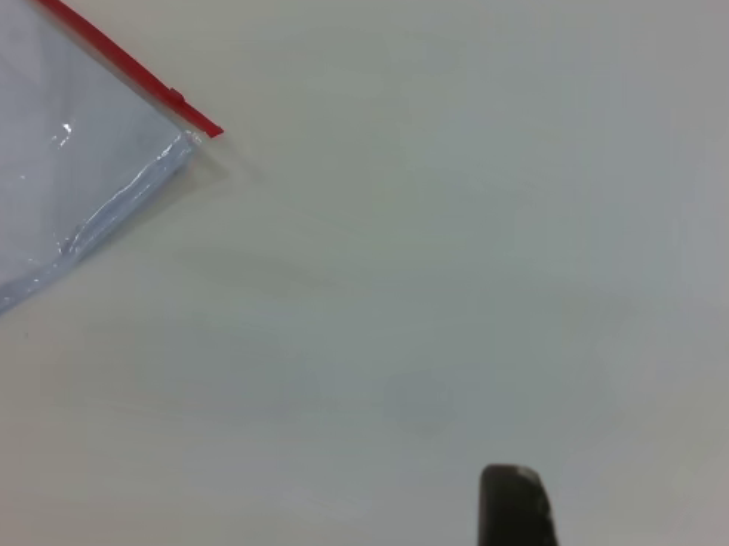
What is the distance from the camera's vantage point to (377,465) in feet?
1.579

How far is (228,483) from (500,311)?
0.611 ft

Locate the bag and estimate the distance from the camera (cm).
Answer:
(3, 170), 56.3 cm

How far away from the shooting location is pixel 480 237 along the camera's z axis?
56.2 centimetres

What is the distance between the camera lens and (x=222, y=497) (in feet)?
1.532

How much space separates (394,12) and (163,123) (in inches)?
7.51

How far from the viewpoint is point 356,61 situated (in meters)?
0.631

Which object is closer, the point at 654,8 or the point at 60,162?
the point at 60,162

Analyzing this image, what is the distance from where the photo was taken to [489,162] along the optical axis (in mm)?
593

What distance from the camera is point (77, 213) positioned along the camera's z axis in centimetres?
55.1

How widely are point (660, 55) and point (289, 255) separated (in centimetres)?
31.5

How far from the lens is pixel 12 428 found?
1.573 ft

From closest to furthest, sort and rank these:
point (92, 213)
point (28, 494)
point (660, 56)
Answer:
1. point (28, 494)
2. point (92, 213)
3. point (660, 56)

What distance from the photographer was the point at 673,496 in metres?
0.484

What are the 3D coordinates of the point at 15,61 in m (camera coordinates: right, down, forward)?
(-0.233, -0.142, 0.609)

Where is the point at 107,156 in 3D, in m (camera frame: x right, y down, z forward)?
(-0.163, -0.074, 0.574)

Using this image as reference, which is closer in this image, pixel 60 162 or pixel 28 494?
pixel 28 494

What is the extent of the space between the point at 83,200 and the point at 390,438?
240 millimetres
